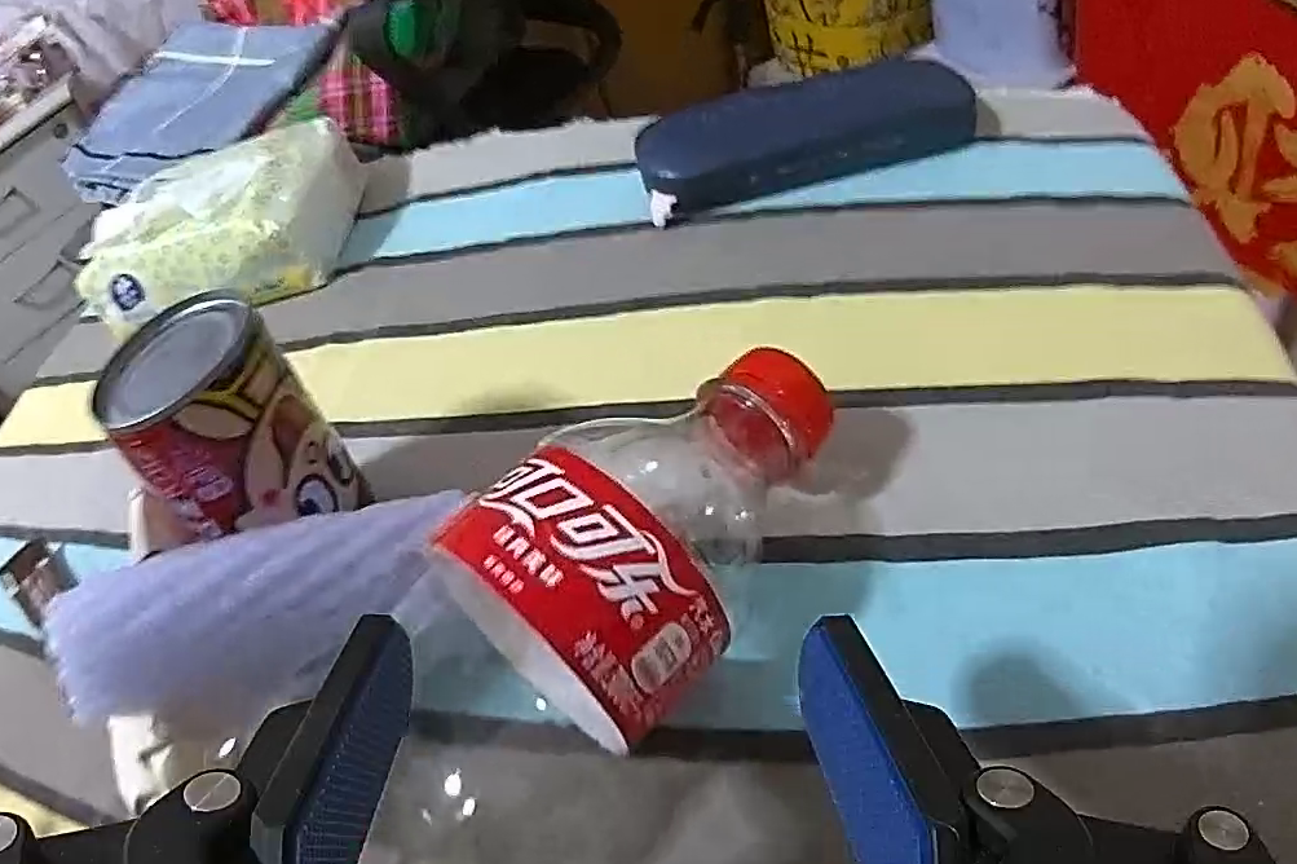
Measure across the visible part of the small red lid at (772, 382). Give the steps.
Actual span ≈ 2.7 cm
Edge pixels: (743, 354), (828, 435)
Span in the image = √((828 − 743)² + (435 − 354)²) = 117 px
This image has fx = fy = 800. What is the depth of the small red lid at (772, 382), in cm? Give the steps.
Depth = focal length × actual span / span in the image = 800 × 2.7 / 117 = 18.5 cm
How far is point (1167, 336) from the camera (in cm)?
20.2
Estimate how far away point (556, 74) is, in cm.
81.0
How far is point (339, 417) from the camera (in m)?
0.275
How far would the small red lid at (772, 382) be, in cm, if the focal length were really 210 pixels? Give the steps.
Depth = focal length × actual span / span in the image = 210 × 2.7 / 117 = 4.8 cm
